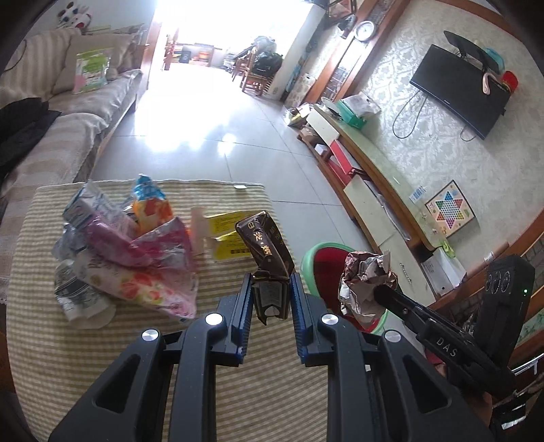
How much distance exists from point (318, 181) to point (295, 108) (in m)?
1.194

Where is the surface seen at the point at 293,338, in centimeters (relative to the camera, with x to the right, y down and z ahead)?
(3.3, 16.4, 28.3)

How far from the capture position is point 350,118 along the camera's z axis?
1.560m

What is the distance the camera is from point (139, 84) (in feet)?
3.341

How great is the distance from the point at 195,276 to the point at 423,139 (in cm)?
168.9

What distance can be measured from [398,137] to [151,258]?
179.5 cm

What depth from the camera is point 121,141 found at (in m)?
1.009

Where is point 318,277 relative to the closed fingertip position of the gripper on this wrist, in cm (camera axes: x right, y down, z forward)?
(13.2, 10.2, 44.1)

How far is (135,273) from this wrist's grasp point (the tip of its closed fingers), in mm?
174

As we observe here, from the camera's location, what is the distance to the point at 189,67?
2.669m

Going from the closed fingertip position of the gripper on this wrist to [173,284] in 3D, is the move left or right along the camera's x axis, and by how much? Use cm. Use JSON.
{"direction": "left", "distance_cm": 12.5}

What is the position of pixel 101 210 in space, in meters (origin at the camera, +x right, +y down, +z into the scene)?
(-0.203, -0.022, 0.188)

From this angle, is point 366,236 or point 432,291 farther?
point 366,236

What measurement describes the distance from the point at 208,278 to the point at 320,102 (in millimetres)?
2379

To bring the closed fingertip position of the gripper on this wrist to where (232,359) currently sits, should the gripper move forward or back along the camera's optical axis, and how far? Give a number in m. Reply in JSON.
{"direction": "back", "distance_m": 0.067}

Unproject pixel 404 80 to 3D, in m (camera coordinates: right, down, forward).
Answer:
(1.114, -1.251, 1.152)

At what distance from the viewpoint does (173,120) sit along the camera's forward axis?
53.68 inches

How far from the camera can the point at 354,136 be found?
142.1cm

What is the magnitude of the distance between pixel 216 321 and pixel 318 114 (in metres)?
1.902

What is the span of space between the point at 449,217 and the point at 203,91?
2671mm

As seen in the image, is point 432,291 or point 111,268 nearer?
point 111,268

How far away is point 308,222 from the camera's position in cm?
118.8

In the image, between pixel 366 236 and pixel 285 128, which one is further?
pixel 285 128

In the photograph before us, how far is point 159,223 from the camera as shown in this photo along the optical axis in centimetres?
24.9

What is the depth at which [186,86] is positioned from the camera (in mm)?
1951

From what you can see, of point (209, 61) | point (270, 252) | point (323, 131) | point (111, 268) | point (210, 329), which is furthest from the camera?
point (209, 61)

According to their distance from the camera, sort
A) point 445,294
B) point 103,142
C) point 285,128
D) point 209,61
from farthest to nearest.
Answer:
point 209,61 > point 285,128 > point 445,294 > point 103,142
